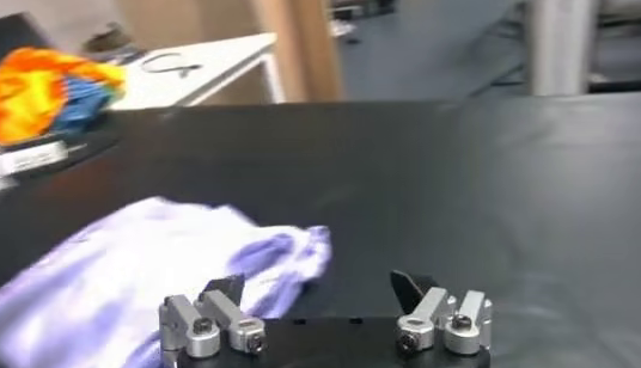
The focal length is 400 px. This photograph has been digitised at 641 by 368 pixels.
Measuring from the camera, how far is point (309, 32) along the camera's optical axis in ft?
7.673

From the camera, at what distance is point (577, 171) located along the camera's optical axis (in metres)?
0.385

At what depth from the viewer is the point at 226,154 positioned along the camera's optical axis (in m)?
0.578

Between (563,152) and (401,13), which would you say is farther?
(401,13)

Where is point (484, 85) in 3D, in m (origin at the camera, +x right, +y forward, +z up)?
(1.006, 2.469, 0.605)

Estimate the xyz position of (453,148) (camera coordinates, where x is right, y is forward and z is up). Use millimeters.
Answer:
(153, 462, 41)

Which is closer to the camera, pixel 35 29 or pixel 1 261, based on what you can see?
pixel 1 261

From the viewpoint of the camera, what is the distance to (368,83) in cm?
296.5

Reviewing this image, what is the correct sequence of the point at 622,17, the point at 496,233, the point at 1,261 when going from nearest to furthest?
the point at 496,233 → the point at 1,261 → the point at 622,17

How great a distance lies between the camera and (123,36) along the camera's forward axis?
330.3 cm

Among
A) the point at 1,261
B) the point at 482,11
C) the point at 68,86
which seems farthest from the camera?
the point at 482,11

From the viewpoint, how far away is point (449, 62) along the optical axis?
9.692ft

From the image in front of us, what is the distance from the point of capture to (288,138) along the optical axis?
580 millimetres

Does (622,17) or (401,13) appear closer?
(622,17)

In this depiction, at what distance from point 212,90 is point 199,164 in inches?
21.81

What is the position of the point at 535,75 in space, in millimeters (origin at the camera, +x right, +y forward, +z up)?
(626, 1180, 316)

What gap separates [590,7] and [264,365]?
123.6 cm

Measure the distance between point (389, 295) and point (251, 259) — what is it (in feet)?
0.373

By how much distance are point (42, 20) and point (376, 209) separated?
361.5 centimetres

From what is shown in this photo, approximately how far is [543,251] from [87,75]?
3.214ft

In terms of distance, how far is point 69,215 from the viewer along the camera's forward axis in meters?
0.525

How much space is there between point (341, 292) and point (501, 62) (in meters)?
2.840

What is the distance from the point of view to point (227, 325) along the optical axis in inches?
6.11
